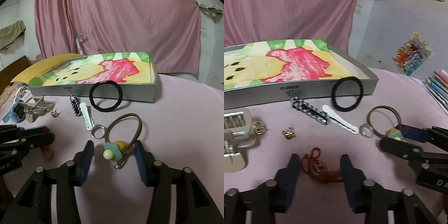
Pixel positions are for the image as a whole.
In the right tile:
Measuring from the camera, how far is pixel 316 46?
365 millimetres

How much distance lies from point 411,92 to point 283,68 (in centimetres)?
35.4

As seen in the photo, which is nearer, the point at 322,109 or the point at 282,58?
the point at 322,109

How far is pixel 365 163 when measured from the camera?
0.141 m

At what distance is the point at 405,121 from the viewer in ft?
0.759

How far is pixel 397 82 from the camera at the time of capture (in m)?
0.381

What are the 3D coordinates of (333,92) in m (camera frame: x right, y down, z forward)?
(-0.003, -0.027, 0.181)

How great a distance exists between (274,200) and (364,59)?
157.6cm

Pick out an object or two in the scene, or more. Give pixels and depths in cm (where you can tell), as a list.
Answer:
- pink curtain (256, 5)
- grey tray (234, 103): 13.4 cm
- red string bracelet (316, 167)

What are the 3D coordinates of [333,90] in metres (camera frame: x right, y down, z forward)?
(-0.002, -0.030, 0.181)

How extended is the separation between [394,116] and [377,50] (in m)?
1.253

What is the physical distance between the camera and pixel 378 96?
0.874ft

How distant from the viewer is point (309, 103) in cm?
18.7

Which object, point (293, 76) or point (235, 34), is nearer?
point (293, 76)

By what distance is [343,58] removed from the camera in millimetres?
330

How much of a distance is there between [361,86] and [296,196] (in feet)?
0.561

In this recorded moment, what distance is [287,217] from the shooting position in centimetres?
7.7

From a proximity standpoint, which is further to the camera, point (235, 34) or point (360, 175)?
point (235, 34)
